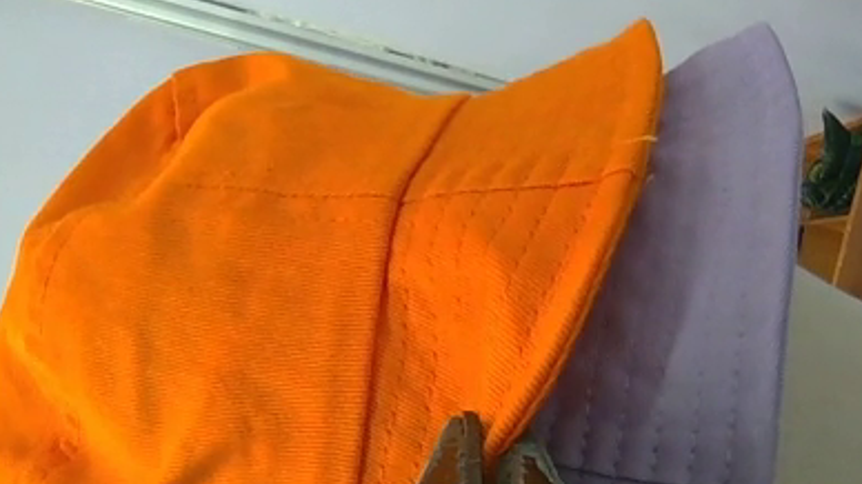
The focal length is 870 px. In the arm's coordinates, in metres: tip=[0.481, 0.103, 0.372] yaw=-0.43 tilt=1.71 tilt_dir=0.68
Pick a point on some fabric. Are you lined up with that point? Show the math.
Fabric: at (660, 418)
Spot straight below the gripper: (582, 464)
Gap right in the picture ≈ 0.014 m
Gap up in the picture ≈ -0.001 m
Picture right, in the arm's axes = (cos(yaw), sin(yaw)) = (cos(-0.43), sin(-0.43)) = (0.909, -0.417)
Picture up, in the arm's axes = (-sin(yaw), cos(yaw)) = (0.417, 0.909)
Move = gap right * picture right + gap up * picture up = 0.014 * (0.909, -0.417) + (-0.001) * (0.417, 0.909) = (0.012, -0.007) m
New position = tip + move = (0.481, 0.103) + (0.012, -0.007) = (0.493, 0.096) m
Length of the move = sqrt(0.012^2 + (-0.007)^2) = 0.014 m
Lined up (within 0.02 m)? 0.014 < 0.02, so yes
